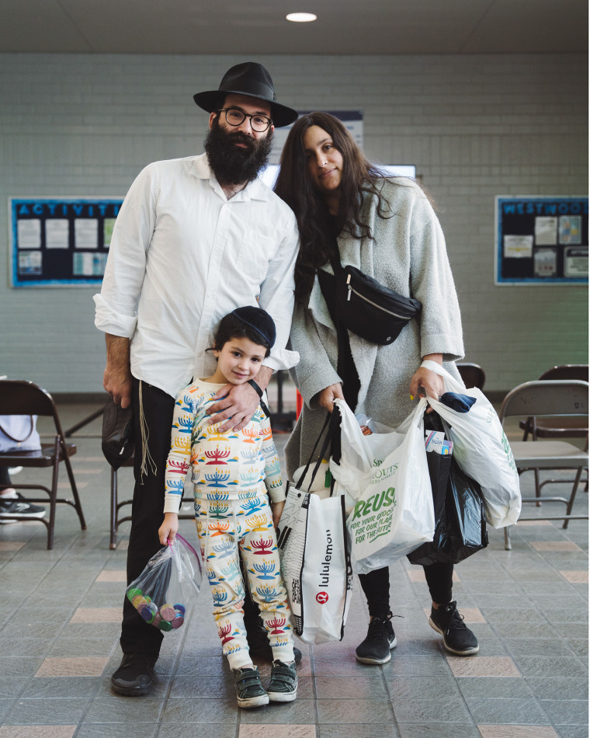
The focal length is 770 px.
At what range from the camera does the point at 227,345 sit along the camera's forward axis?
6.75 ft

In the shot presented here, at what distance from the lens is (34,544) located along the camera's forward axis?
361 cm

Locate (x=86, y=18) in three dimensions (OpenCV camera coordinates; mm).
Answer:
(-1870, -3144, 6902)

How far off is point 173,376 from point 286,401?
237 inches

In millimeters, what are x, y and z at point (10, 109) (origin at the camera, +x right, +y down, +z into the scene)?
(-2904, -2643, 7855)

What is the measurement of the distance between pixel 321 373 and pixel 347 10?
5.47 meters

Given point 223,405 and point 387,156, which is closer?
point 223,405

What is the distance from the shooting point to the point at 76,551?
11.5ft

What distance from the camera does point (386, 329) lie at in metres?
2.22

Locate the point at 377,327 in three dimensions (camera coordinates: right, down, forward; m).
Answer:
(0.24, -0.12, 2.21)

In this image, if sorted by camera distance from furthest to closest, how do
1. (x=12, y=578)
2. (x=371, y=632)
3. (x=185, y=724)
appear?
(x=12, y=578) → (x=371, y=632) → (x=185, y=724)

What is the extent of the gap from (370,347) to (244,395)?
1.39 ft

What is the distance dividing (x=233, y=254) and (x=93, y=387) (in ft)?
20.8

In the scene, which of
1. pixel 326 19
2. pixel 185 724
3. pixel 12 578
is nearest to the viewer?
pixel 185 724

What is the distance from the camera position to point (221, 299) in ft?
6.97

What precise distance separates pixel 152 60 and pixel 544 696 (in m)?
7.32

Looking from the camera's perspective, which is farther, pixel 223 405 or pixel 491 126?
pixel 491 126

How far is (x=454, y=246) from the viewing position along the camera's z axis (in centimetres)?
816

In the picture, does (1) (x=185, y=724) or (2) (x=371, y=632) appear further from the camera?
(2) (x=371, y=632)

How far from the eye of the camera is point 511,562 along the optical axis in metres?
3.35

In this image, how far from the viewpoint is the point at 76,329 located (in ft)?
26.4

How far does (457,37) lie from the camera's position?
7.42 m

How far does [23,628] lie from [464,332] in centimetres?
626
